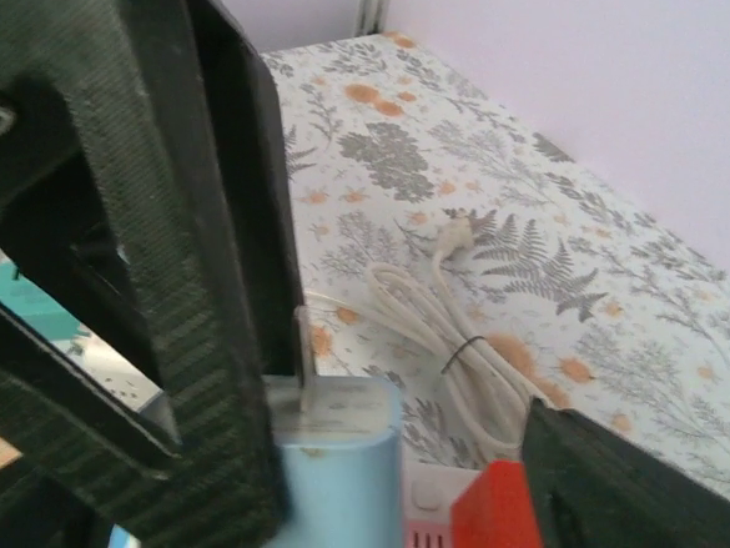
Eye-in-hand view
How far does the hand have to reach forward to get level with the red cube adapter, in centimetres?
9.0 cm
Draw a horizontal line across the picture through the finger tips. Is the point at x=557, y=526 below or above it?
below
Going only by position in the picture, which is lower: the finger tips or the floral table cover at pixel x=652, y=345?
the finger tips
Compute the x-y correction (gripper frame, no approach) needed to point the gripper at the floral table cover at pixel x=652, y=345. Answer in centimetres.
25.3 cm right / 17.5 cm down
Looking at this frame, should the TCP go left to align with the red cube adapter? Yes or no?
no
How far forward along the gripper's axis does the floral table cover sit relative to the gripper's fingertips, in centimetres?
28.6 cm
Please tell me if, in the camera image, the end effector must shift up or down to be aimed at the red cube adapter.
down
